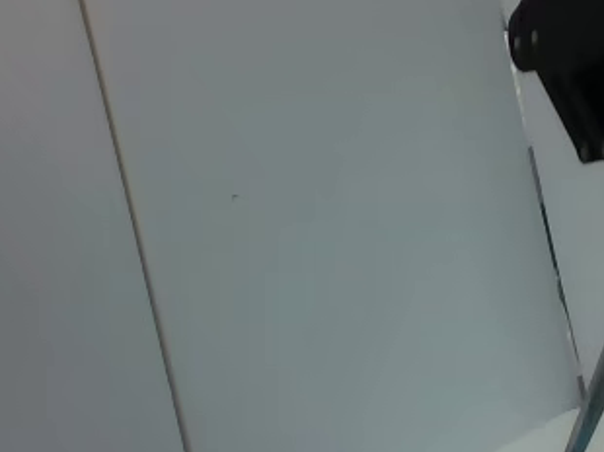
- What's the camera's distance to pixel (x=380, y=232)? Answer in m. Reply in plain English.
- It's roughly 0.779 m from the lens.
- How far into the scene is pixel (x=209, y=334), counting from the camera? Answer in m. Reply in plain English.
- About 0.660 m.
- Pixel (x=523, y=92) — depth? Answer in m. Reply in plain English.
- I'd say 0.917 m.
